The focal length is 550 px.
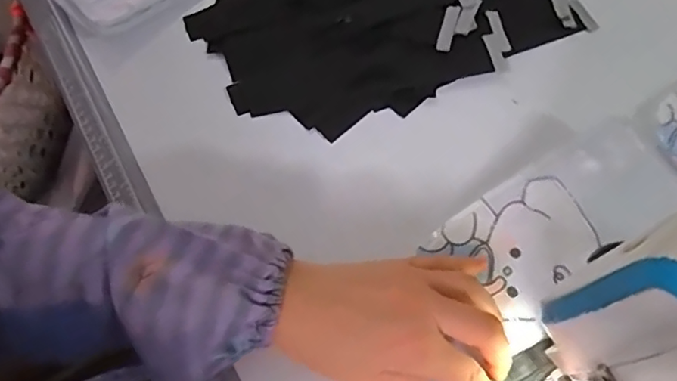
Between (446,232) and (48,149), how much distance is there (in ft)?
1.83

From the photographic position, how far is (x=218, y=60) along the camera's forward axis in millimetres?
471

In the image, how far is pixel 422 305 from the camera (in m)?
0.34

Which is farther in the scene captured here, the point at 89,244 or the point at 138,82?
the point at 138,82

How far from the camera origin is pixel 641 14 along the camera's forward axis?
0.50 m

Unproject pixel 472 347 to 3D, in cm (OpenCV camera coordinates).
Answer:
(7.9, 9.4, 34.7)

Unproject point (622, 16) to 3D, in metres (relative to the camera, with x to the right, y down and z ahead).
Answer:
(0.246, -0.154, 0.499)

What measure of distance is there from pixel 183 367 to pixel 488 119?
11.59 inches

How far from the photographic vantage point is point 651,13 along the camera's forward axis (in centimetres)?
50.2

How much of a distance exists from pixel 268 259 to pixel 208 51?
225 millimetres

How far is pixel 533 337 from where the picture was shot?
0.38 m

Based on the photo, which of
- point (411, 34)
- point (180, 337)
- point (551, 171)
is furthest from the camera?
point (411, 34)

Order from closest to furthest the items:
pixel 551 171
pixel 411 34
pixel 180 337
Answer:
pixel 180 337 → pixel 551 171 → pixel 411 34

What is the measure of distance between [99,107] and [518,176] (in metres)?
0.35

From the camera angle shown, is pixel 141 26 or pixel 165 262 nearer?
pixel 165 262

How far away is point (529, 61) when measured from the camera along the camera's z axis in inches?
18.58

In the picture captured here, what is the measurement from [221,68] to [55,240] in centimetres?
21.0

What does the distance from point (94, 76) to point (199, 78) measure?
0.10m

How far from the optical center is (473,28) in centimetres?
46.3

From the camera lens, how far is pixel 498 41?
469 mm

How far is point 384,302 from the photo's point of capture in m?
0.34

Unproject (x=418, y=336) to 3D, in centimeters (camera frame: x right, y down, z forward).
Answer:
(4.4, 8.3, 32.5)
